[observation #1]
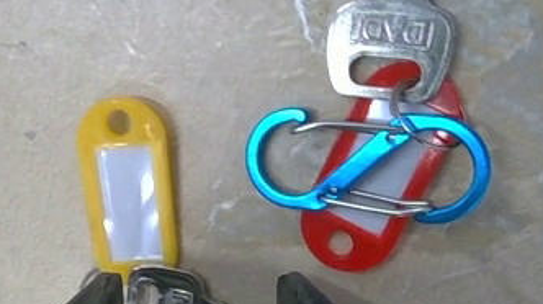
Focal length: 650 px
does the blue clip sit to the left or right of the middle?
Right
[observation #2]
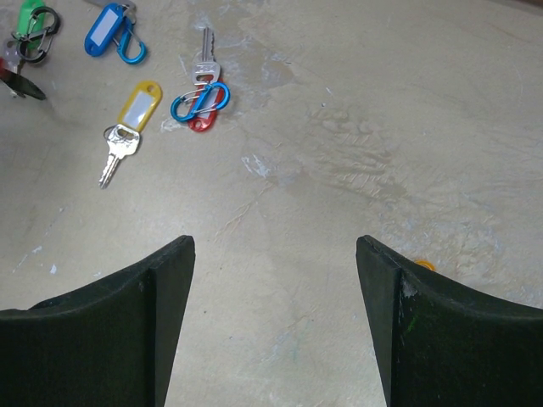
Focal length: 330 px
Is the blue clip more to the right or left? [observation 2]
Left
